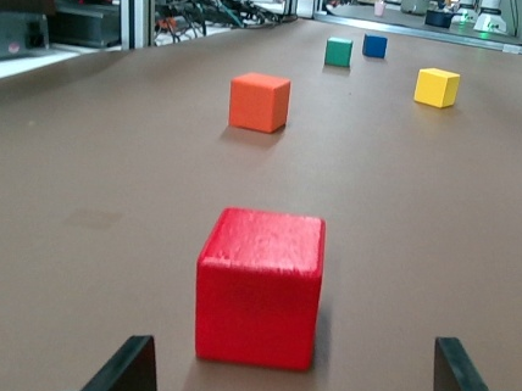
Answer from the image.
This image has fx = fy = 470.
> By how much should the gripper move forward to bring its tips level with the red block at (x=261, y=258)?
The axial distance from the jaws to the red block at (x=261, y=258) is 25 millimeters.
> To have my jaws aim straight at the red block at (x=261, y=258), which way in my camera view: up or down?
To aim directly at the red block at (x=261, y=258), the end effector must shift, in its own camera frame, up.
> Where's the red block at (x=261, y=258) relative to the claw, left or right?
To line up with the red block at (x=261, y=258), the gripper must shift left.
